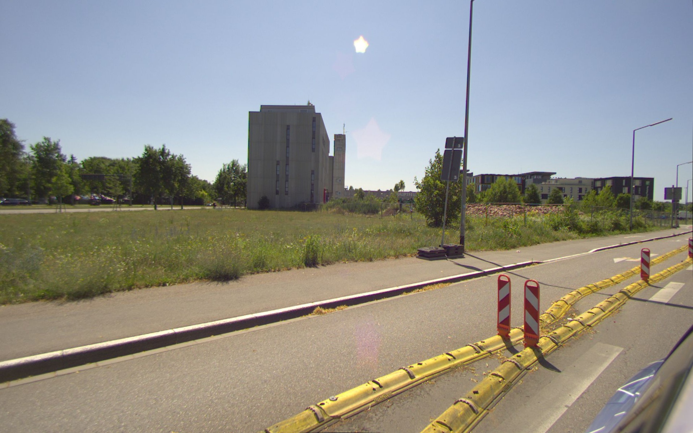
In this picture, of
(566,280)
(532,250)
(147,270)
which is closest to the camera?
(147,270)

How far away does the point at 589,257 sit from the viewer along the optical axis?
12294mm

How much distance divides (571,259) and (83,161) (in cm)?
9469

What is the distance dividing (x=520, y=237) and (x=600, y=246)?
340 cm

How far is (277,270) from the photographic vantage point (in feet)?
24.9

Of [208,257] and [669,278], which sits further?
[669,278]

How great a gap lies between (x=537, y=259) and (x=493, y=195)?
72.9m

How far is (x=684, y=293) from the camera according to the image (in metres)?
6.76

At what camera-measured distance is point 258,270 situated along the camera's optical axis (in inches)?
289

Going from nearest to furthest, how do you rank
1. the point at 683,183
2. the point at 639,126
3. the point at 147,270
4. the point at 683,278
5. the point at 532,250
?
the point at 147,270 → the point at 683,278 → the point at 532,250 → the point at 639,126 → the point at 683,183

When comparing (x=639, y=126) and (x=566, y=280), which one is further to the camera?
(x=639, y=126)

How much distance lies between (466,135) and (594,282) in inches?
250

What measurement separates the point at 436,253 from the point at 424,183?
14.7 metres

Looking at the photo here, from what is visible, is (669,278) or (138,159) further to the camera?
(138,159)

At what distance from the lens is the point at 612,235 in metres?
23.6

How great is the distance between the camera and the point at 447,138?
10812 mm

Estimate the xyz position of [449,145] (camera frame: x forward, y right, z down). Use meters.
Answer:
(10.84, 3.24, -1.96)

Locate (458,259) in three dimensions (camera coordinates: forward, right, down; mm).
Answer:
(10191, 3305, 1301)

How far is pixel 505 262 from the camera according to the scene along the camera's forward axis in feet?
32.7

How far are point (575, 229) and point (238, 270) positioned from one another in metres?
21.6

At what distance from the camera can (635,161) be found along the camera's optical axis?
29.5 m

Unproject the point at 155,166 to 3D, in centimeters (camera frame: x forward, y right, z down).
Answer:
(5893, -3063, -718)

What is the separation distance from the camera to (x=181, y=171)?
224 feet
